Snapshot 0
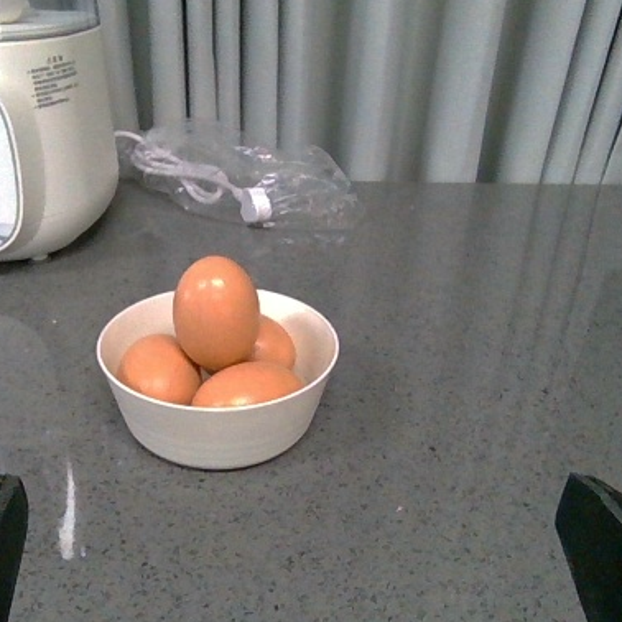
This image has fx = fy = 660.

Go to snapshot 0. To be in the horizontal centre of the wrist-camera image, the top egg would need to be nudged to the right.
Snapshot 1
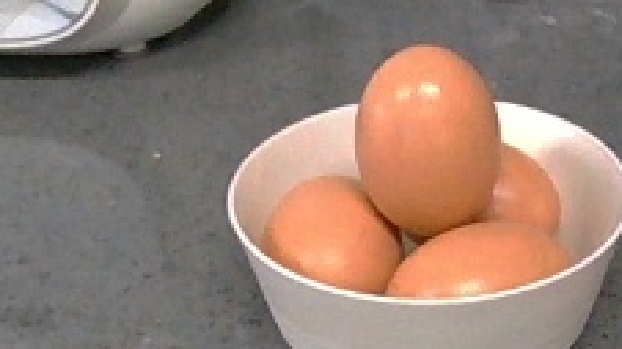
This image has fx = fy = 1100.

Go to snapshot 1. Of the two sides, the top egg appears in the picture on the right.
